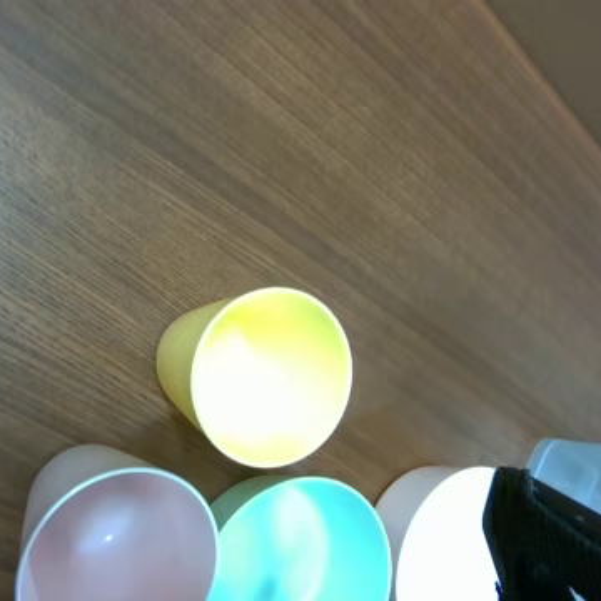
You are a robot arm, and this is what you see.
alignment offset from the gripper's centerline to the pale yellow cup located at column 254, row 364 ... 0.02 m right, 0.09 m down.
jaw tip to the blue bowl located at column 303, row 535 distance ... 0.26 m.
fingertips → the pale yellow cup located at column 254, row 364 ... 0.21 m.
